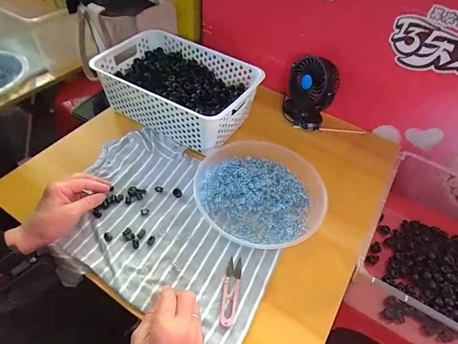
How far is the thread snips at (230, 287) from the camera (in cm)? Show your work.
Opposite edges: (233, 256), (224, 327)
Actual span ≈ 10.5 cm
Span in pixels = √((233 − 224)² + (327 − 256)²) = 72 px
Focal length ≈ 310 px
Distance from the camera = focal length × actual span / span in pixels = 310 × 10.5 / 72 = 45.2 cm
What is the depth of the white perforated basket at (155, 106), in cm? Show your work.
Opposite edges: (92, 57), (242, 124)
Actual span ≈ 35.4 cm
Span in pixels = √((242 − 92)² + (124 − 57)²) = 164 px
Distance from the camera = focal length × actual span / span in pixels = 310 × 35.4 / 164 = 66.9 cm
